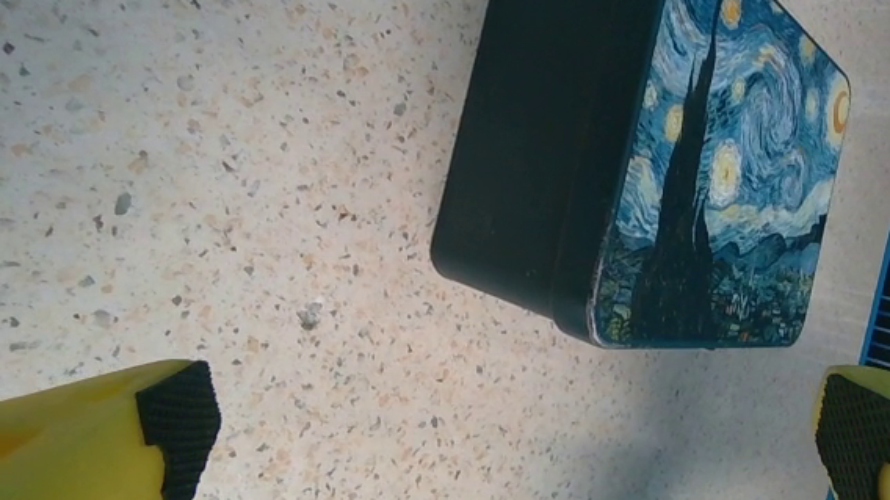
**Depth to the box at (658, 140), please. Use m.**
Relative to the camera, the box at (658, 140) sits at a depth of 0.18 m.

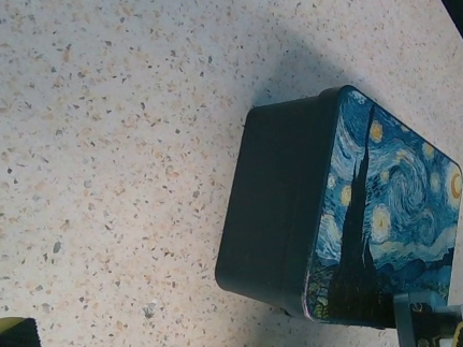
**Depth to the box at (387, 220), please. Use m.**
Relative to the camera, the box at (387, 220) sits at a depth of 0.26 m.

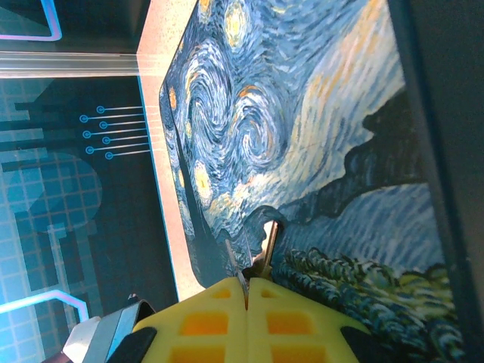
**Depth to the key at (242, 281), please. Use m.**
Relative to the camera, the key at (242, 281) sits at a depth of 0.09 m.

